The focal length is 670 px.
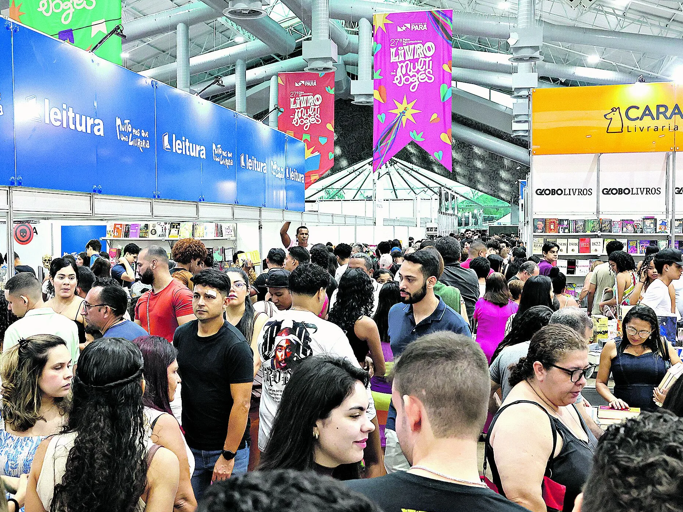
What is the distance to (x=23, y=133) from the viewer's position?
463 cm

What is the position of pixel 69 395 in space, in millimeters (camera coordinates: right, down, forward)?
(-1010, 519, 2470)

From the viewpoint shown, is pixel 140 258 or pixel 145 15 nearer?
pixel 140 258

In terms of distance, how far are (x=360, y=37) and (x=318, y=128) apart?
2.65m

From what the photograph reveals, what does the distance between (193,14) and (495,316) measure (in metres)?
12.1

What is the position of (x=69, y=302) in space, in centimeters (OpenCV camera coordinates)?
(-185, 32, 452)

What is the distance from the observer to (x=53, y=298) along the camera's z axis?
4.57 metres

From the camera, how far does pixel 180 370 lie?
10.5ft

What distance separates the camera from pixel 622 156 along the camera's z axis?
1028 cm

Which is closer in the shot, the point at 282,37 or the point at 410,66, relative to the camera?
the point at 410,66

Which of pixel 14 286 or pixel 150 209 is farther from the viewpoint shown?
pixel 150 209

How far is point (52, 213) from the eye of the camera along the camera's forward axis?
4.98 m

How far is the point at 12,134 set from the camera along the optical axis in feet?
14.8

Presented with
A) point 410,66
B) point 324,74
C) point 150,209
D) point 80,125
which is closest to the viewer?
point 80,125

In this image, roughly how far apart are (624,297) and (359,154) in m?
22.6

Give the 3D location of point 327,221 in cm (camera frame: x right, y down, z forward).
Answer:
(-27, -65, 1250)

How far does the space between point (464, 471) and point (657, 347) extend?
292 cm

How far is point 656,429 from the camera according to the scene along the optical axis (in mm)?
1207

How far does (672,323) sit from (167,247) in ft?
23.7

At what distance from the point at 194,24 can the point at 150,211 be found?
11335mm

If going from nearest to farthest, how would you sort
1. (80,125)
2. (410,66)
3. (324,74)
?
(80,125) → (410,66) → (324,74)

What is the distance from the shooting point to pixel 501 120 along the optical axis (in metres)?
26.7

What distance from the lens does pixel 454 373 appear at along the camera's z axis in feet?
5.15
